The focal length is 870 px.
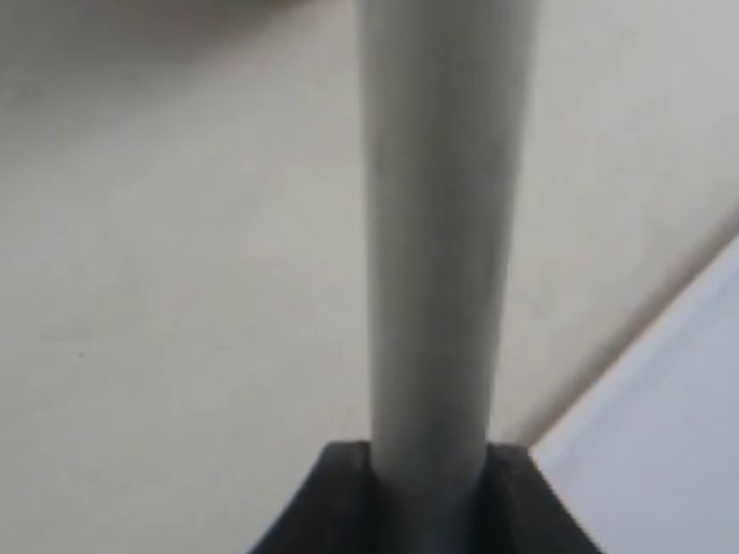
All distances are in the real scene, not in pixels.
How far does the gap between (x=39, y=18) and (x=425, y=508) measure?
8.31 inches

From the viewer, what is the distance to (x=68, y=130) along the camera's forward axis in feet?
0.844

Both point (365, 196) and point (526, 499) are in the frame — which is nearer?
point (526, 499)

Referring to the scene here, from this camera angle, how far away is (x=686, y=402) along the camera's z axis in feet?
0.882

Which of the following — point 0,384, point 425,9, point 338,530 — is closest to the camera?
point 425,9

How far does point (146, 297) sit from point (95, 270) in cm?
1.6

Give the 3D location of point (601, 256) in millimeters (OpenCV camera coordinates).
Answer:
(72, -6, 269)

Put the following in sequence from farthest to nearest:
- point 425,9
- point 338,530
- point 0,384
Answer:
point 0,384, point 338,530, point 425,9

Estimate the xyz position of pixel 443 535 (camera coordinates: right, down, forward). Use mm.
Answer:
(9, 30, 103)

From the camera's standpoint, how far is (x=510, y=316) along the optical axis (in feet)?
0.873

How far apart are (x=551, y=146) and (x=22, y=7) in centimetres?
15.9

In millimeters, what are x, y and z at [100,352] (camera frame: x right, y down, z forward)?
(-77, 22, 257)

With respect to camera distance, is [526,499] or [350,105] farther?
[350,105]

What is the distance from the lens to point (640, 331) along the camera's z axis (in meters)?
0.269

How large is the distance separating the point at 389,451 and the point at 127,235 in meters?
0.179

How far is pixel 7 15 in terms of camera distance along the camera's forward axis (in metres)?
0.256

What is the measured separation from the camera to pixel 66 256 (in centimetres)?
25.7

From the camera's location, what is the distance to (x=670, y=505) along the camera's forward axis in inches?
10.52

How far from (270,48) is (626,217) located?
120 millimetres

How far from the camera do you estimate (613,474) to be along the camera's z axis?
0.874 ft

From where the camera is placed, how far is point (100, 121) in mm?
258

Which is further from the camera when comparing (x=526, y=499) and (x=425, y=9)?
(x=526, y=499)

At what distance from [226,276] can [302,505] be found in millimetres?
169
